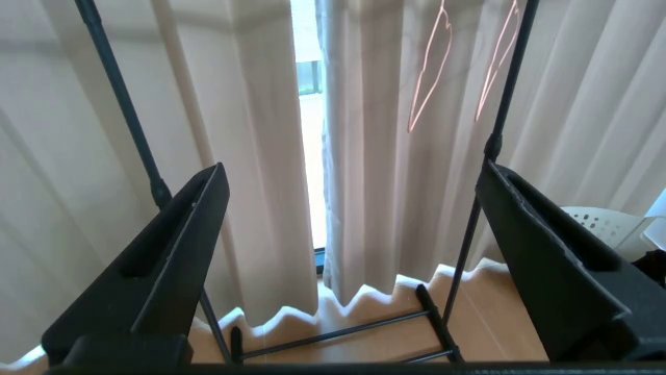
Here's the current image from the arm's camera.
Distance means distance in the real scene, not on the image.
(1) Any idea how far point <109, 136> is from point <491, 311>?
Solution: About 1.42 meters.
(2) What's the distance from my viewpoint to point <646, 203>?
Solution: About 1.40 meters.
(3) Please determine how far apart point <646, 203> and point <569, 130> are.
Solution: About 0.69 meters.
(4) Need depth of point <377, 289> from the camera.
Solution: About 1.39 meters.
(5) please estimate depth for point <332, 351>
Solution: About 1.24 meters.
